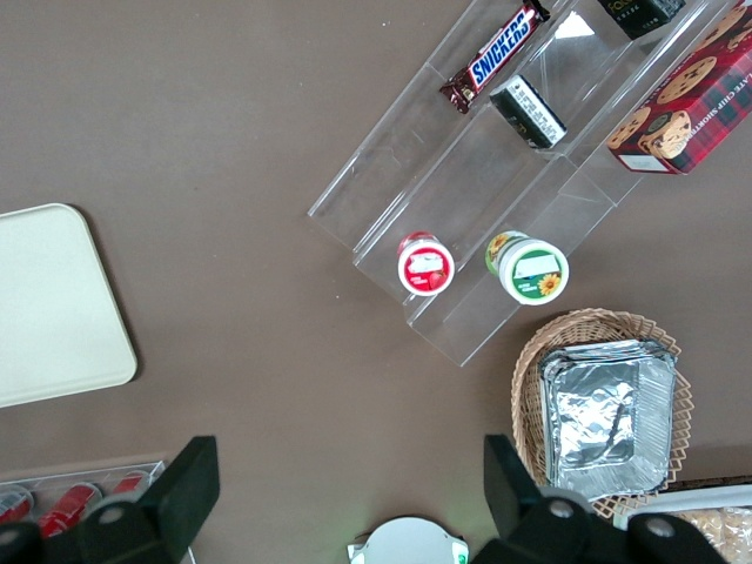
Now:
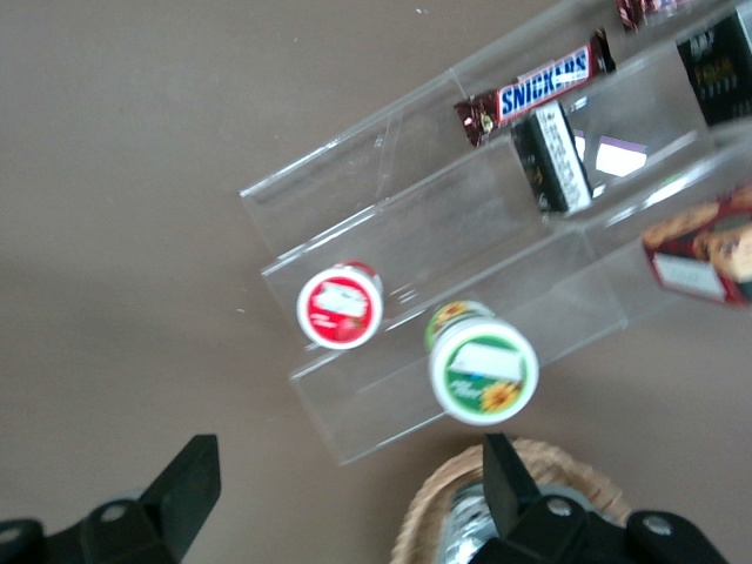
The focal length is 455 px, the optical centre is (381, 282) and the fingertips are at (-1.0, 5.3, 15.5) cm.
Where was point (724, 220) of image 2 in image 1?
[653, 123]
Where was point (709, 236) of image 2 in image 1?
[645, 138]
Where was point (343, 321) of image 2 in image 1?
[431, 275]
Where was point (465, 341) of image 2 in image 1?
[518, 259]
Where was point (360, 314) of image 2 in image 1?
[440, 267]
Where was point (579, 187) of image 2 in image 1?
[554, 127]
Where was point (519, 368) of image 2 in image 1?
[556, 262]
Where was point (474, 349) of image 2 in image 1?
[525, 262]
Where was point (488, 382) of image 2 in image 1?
[539, 278]
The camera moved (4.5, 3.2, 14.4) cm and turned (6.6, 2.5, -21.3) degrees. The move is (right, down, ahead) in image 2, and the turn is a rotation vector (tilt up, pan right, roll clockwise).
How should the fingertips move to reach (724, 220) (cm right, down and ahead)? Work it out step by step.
In image 1: (653, 123)
Lens distortion: small
Corrected for the turn = (653, 123) rotated by (-6.6, -2.5, 21.3) degrees = (650, 282)
Parallax in x = 650 − 724 = -74 px
Pixels from centre = 650 − 381 = 269 px
Depth = (focal length × move right − pixels from centre × move ahead) / parallax = (455 × 4.5 − 269 × 14.4) / (-74) = (2047.5 − 3873.6) / (-74) = -1826.1 / (-74) = 24.7 cm
Right of the camera ≈ 18.9 cm
Down from the camera ≈ -3.4 cm
From the fingertips = (right, down, depth) − fingertips = (18.9, -3.4, 24.7) − (-1.0, 5.3, 15.5) = (19.9, -8.7, 9.2) cm
Is that point where the fingertips would close? no
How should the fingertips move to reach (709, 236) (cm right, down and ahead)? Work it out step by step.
In image 1: (645, 138)
Lens distortion: small
Corrected for the turn = (645, 138) rotated by (-6.6, -2.5, 21.3) degrees = (639, 292)
Parallax in x = 639 − 709 = -70 px
Pixels from centre = 639 − 381 = 258 px
Depth = (focal length × move right − pixels from centre × move ahead) / parallax = (455 × 4.5 − 258 × 14.4) / (-70) = (2047.5 − 3715.2) / (-70) = -1667.7 / (-70) = 23.8 cm
Right of the camera ≈ 17.4 cm
Down from the camera ≈ -2.4 cm
From the fingertips = (right, down, depth) − fingertips = (17.4, -2.4, 23.8) − (-1.0, 5.3, 15.5) = (18.4, -7.7, 8.3) cm
Is that point where the fingertips would close? no
